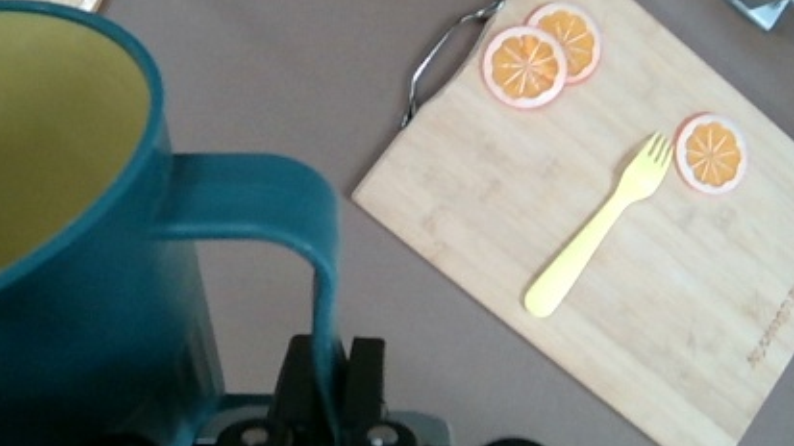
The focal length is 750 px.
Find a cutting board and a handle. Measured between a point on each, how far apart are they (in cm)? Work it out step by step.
Cutting board: at (704, 291), depth ≈ 53.2 cm
Handle: at (558, 277), depth ≈ 50.6 cm
Gap across the image ≈ 11.3 cm
Depth gap = 53.2 - 50.6 = 2.6 cm
Straight-line distance = √(gap across the image² + depth gap²) = √(11.3² + 2.6²) = 11.6 cm
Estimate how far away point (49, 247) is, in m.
0.097
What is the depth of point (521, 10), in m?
0.521
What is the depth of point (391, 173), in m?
0.496
